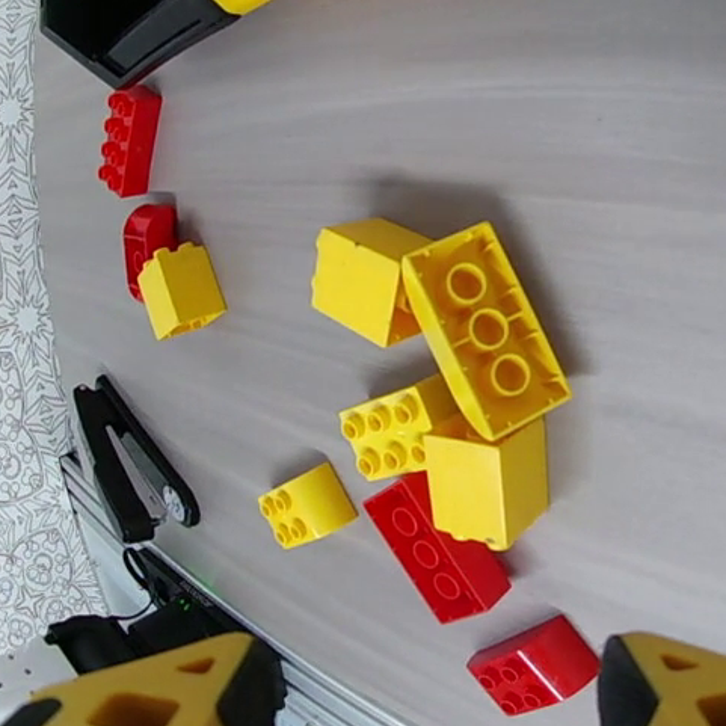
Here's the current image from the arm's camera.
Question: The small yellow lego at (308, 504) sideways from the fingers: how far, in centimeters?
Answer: 6.9cm left to line up with the small yellow lego at (308, 504).

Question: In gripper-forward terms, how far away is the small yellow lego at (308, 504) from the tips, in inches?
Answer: 6.9in more.

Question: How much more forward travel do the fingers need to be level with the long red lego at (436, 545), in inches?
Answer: 5.0in.

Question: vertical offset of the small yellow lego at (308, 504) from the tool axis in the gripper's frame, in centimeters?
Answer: The up/down offset of the small yellow lego at (308, 504) from the tool axis, in the tool frame, is 11.7cm down.

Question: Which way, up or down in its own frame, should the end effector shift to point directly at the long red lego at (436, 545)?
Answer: In the gripper frame, pointing straight at the long red lego at (436, 545) requires the gripper to move down.

